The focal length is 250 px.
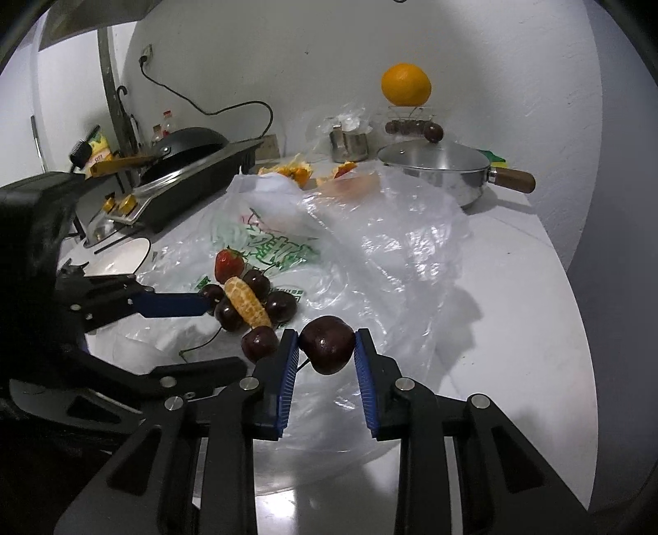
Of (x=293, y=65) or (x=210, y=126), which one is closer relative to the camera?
(x=293, y=65)

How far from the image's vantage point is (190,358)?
0.186 meters

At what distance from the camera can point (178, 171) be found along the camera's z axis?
1.437ft

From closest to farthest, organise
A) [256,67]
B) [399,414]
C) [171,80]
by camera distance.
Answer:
[399,414] < [256,67] < [171,80]

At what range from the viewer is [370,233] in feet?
0.545

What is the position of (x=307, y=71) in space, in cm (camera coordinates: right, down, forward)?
(-4.7, -51.1, 51.1)

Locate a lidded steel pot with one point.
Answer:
(436, 173)

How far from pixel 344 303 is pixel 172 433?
0.516 ft

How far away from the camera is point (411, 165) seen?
28.5cm

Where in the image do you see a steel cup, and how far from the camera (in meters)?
(348,144), 0.507 meters

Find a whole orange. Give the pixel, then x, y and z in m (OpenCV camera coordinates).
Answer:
(406, 84), at (0.141, -0.322, 0.340)

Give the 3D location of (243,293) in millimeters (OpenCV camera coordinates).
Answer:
(-64, 19, 190)

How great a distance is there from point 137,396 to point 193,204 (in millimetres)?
506

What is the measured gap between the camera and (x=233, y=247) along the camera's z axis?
0.987ft

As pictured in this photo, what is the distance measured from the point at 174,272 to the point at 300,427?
10.08 inches

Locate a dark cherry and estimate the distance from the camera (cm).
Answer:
(327,349), 11.0 cm

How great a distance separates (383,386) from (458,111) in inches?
23.93

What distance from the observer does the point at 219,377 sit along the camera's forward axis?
0.120 metres

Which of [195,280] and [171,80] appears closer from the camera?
[195,280]

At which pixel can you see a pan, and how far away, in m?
(183, 161), 0.497 m

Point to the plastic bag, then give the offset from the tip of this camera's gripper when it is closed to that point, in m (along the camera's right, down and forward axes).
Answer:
(370,247), offset (0.028, -0.051, 0.036)

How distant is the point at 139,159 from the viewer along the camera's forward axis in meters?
0.428

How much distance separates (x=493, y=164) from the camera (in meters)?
0.404
